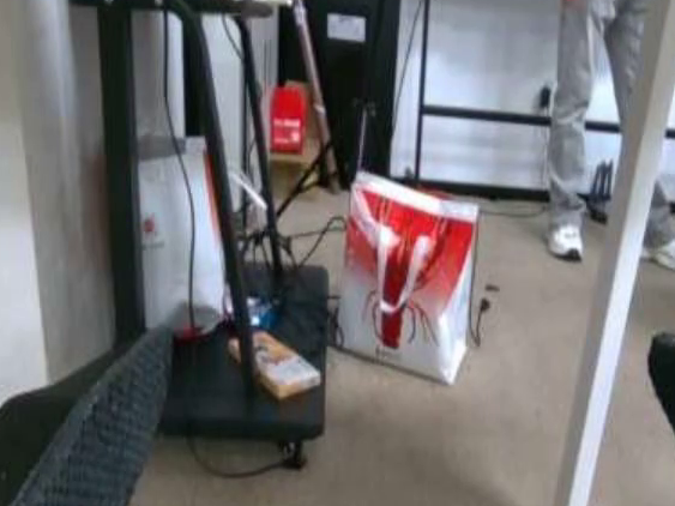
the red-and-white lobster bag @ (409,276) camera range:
1.27 metres.
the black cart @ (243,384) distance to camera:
1.07 metres.
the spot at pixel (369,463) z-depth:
1.03 metres.
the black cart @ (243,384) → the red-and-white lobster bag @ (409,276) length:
0.41 metres.
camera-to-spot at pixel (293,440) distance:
0.98 metres.
